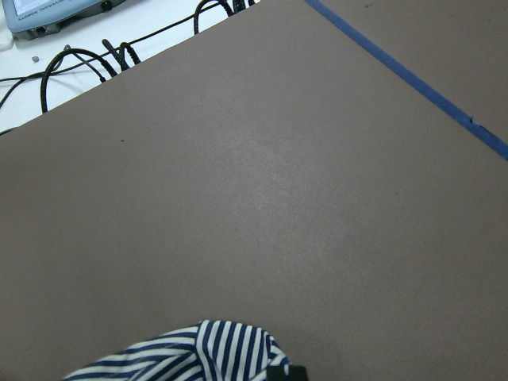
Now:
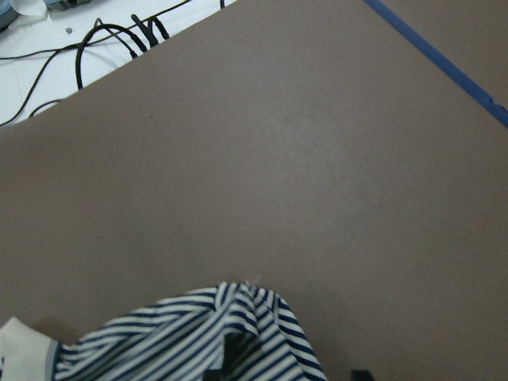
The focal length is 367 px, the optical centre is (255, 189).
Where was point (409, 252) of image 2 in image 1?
[405, 277]
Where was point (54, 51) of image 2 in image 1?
[18, 80]
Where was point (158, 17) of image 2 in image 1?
[131, 45]
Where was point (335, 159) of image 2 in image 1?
[320, 181]
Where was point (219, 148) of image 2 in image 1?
[196, 173]
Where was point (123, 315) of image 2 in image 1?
[87, 365]
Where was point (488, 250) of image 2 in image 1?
[487, 272]
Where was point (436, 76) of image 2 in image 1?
[417, 97]
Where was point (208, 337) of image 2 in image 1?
out of view
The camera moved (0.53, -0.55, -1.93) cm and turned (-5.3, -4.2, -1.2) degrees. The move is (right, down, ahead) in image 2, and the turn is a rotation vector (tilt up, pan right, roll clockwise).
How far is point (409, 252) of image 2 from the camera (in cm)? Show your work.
Match in image 1: (405, 277)
Lens distortion: small
Corrected for the turn = (405, 277) rotated by (5.3, 4.2, 1.2) degrees = (433, 247)
Disparity in x = 433 - 409 = 24 px
Pixels from centre = 433 - 255 = 178 px
Depth = (focal length * move right - pixels from centre * move ahead) / disparity = (367 * 0.53 - 178 * (-1.93)) / 24 = (194.51 - (-343.54)) / 24 = 538.05 / 24 = 22.4 cm
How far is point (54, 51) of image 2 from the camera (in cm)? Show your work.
Match in image 1: (18, 80)
Lens distortion: small
Corrected for the turn = (18, 80) rotated by (5.3, 4.2, 1.2) degrees = (50, 43)
Disparity in y = 43 - 51 = -8 px, too small to triangulate
Depth by eye: about 56.0 cm
